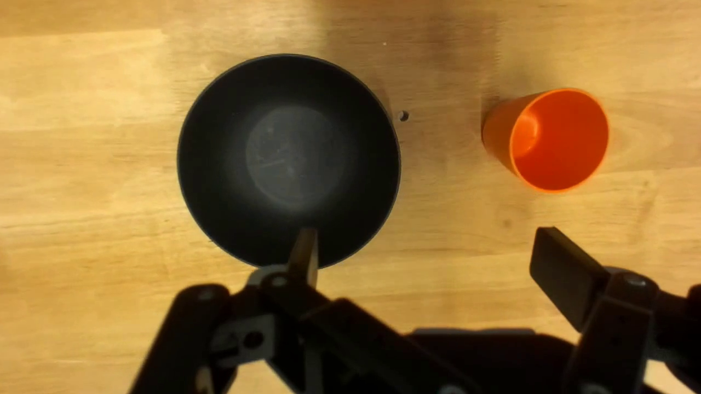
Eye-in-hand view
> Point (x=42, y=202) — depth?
I'd estimate 37.8cm.
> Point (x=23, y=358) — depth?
I'd estimate 42.0cm.
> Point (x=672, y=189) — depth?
I'd estimate 40.4cm.
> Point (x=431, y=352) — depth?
I'd estimate 8.6cm.
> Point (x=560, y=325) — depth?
I'd estimate 43.8cm.
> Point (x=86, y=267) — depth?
I'd estimate 39.7cm.
